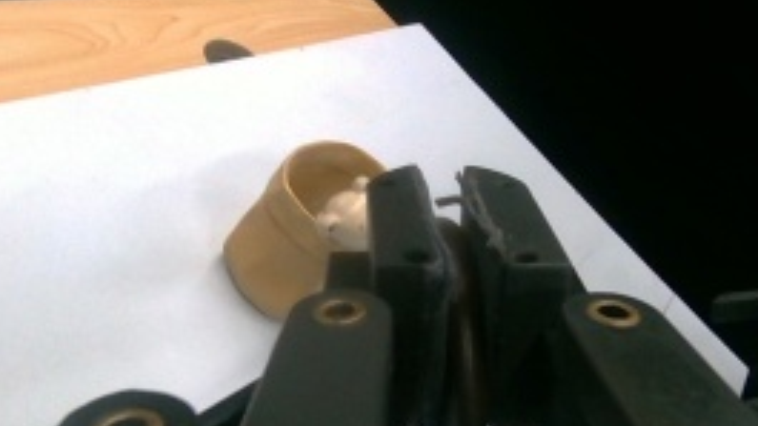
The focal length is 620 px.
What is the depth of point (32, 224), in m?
0.313
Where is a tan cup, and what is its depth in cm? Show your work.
Pixel: (276, 247)
Edges: (248, 298), (356, 150)
Apparent span = √((356 − 248)² + (298 − 150)²) = 183 px
True span ≈ 10.4 cm
Depth = focal length × true span / apparent span = 620 × 10.4 / 183 = 35.2 cm
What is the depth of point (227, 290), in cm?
35.3
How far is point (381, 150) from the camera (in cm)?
50.5
